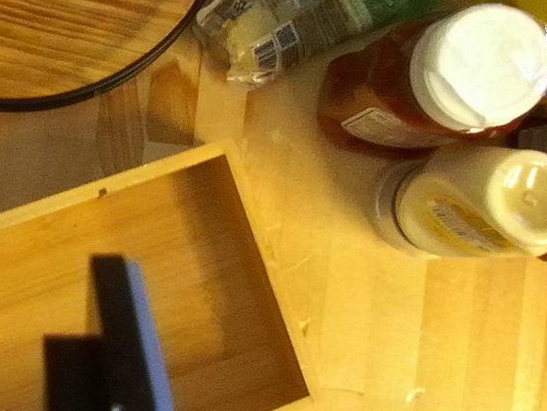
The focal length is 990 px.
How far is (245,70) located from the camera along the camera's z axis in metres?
0.559

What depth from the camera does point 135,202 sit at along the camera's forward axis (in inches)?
22.03

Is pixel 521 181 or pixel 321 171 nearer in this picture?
pixel 521 181

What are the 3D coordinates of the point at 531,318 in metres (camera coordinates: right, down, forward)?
(0.142, 0.065, 0.621)

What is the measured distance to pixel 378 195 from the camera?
0.590 metres

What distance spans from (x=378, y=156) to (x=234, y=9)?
11.6 cm

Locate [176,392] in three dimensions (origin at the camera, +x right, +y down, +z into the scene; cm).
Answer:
(-5.4, 10.5, 55.9)

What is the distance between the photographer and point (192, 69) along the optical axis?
581mm

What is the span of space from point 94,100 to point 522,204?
0.772 feet

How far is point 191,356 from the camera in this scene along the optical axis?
1.859 ft

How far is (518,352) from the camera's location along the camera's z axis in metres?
0.618

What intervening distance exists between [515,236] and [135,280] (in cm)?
35.8

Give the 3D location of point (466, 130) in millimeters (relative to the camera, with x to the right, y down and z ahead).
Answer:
(82, -33, 475)

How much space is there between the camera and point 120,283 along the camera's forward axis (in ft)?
0.437

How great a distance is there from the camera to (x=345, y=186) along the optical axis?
599 mm

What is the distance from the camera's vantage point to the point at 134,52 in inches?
21.66

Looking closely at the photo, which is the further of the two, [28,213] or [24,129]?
[24,129]

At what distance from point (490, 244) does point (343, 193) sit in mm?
119

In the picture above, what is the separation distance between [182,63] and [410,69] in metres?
0.157

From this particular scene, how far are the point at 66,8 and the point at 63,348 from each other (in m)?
0.437
